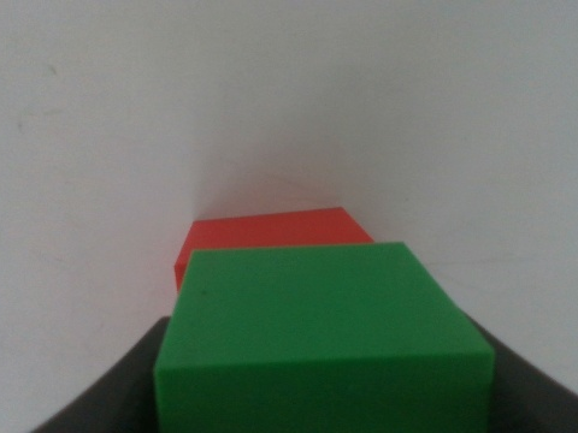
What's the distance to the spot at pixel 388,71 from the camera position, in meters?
0.175
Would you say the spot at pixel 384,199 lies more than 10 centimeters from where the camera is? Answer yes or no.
yes
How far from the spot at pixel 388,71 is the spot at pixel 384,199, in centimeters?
4.1
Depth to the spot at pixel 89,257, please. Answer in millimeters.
180
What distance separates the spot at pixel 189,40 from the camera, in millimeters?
170
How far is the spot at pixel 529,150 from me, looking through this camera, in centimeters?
18.2
